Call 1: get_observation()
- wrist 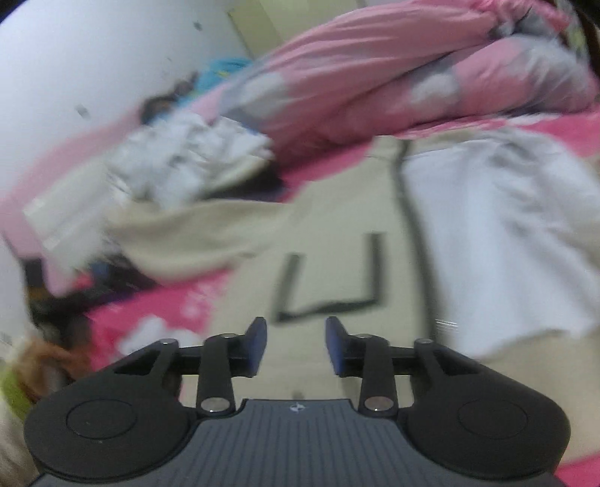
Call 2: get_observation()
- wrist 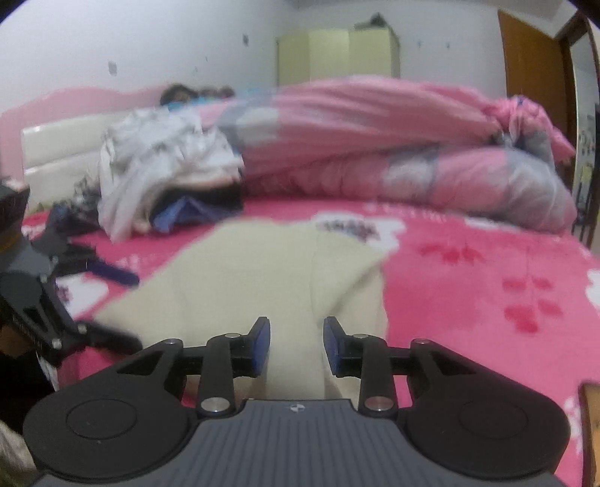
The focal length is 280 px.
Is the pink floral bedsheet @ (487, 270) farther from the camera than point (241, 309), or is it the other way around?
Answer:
the pink floral bedsheet @ (487, 270)
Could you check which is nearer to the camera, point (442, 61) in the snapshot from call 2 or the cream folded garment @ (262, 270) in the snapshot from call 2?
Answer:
the cream folded garment @ (262, 270) in the snapshot from call 2
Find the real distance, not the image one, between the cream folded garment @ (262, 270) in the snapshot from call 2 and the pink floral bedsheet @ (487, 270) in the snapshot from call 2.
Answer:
35.0 cm
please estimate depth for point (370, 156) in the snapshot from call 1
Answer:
46.2 cm
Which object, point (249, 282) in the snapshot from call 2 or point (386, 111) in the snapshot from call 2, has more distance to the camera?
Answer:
point (386, 111) in the snapshot from call 2
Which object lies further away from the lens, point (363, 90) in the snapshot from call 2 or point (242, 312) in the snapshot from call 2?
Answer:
point (363, 90) in the snapshot from call 2
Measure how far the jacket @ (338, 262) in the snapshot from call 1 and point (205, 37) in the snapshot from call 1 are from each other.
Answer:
221.5 cm
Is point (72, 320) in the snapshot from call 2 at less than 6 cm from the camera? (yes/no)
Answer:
no
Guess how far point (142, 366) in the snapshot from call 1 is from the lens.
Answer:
7.2 cm
